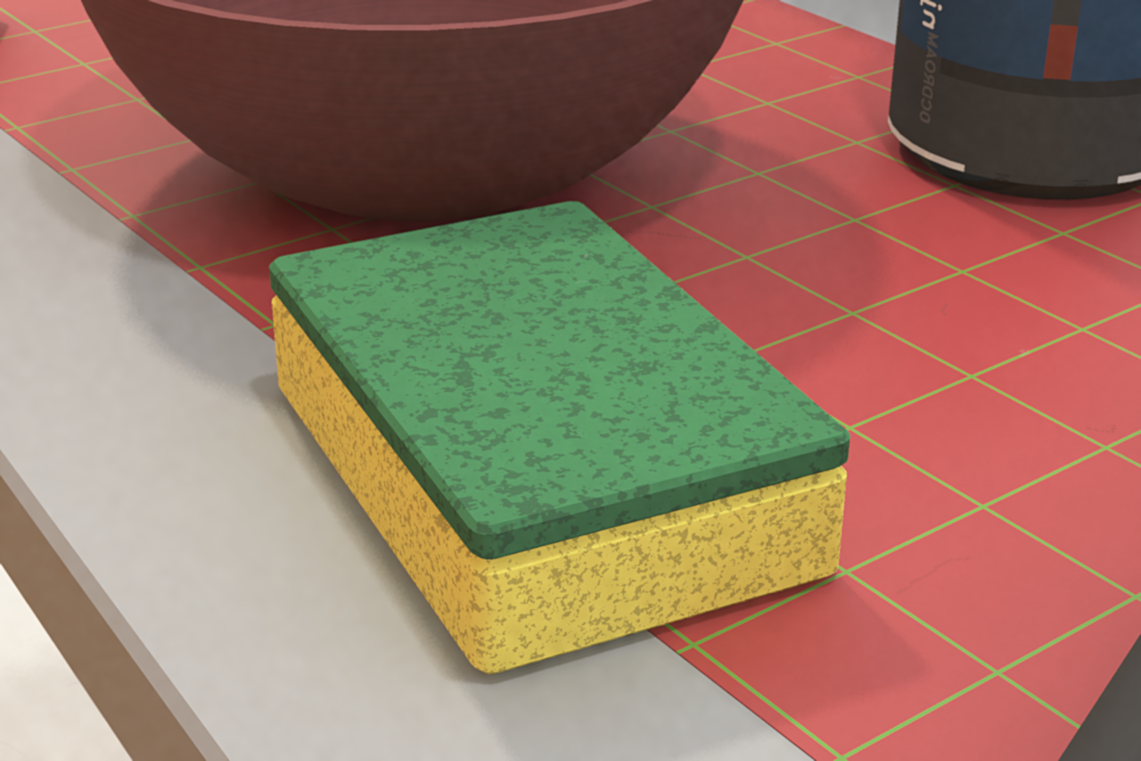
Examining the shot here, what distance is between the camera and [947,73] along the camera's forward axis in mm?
428

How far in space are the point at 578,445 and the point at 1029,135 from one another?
0.181m

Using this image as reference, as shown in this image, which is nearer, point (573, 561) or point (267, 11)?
point (573, 561)

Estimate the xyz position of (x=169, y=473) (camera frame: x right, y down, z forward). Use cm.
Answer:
(-7.0, 1.6, 33.2)

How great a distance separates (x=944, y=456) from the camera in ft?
1.110

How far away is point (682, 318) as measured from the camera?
32.4cm

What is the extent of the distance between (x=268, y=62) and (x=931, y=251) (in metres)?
0.148

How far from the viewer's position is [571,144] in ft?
1.285

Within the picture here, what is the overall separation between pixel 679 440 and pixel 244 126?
0.138 metres

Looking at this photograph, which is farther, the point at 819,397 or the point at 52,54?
the point at 52,54

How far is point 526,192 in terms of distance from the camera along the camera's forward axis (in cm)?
40.8

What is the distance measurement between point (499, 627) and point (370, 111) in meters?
0.131

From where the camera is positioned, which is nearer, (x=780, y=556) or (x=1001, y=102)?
(x=780, y=556)

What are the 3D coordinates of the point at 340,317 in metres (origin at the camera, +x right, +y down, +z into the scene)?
(-0.039, -0.011, 0.324)

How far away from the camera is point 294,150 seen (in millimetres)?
384

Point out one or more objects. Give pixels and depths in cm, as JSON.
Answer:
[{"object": "sponge", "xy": [554, 431], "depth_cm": 29.1}]

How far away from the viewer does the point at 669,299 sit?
1.084 feet

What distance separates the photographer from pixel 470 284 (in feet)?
1.099
